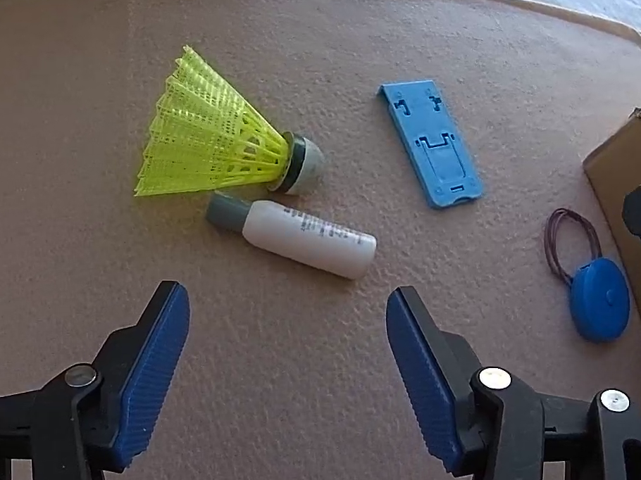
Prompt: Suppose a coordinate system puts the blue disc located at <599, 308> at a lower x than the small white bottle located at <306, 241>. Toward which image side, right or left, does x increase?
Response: left

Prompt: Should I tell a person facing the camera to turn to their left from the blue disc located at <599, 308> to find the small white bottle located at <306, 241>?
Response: no

